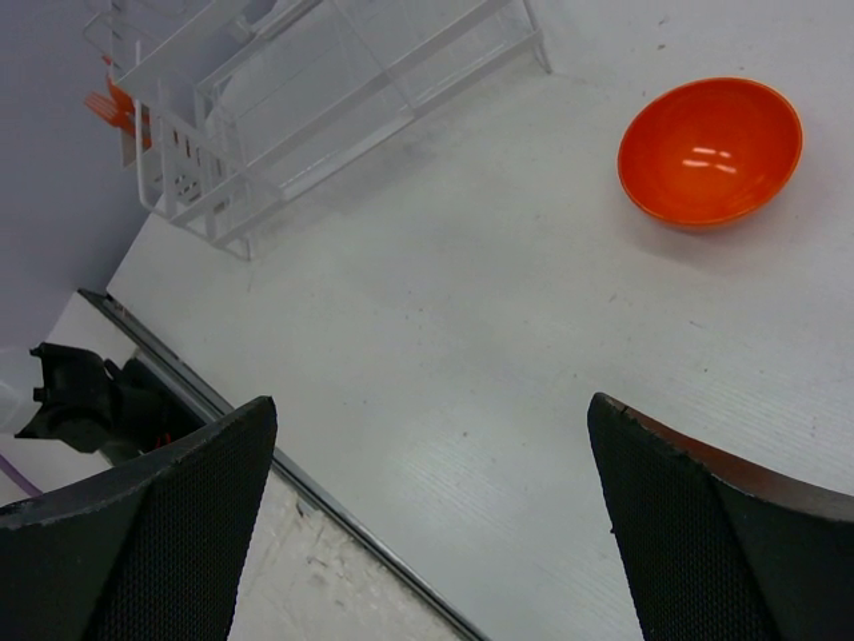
The z-distance from the camera to the orange-red bowl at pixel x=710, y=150 is 376 mm.
Compared with the jaws, the orange-red bowl is off to the right.
